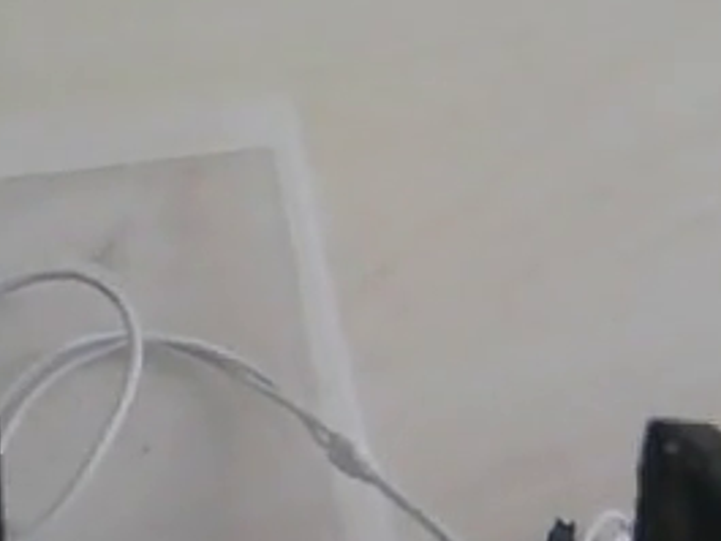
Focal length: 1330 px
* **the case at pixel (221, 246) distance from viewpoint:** 25.0 centimetres
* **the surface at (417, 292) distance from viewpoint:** 25.3 centimetres
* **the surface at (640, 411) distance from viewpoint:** 25.1 centimetres
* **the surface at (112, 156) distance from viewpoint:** 25.4 centimetres
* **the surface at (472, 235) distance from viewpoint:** 26.0 centimetres
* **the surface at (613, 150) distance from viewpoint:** 27.3 centimetres
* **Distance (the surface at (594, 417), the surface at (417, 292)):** 3.9 centimetres
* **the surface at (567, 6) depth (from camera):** 28.7 centimetres
